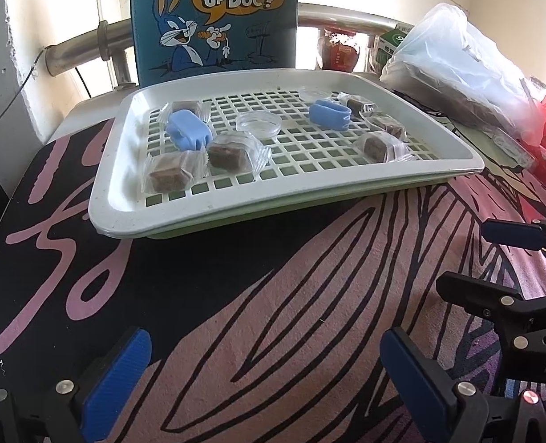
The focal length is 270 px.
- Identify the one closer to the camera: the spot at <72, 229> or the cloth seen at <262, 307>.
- The cloth seen at <262, 307>.
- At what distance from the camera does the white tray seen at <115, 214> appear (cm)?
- About 12.3 cm.
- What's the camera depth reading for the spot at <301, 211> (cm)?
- About 18.1 cm.
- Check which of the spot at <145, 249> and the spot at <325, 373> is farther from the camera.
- The spot at <145, 249>.
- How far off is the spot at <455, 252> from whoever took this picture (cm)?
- About 16.3 cm.
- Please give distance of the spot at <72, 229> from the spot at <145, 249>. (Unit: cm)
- About 7.1 cm.
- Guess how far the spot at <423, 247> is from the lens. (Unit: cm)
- About 16.5 cm.
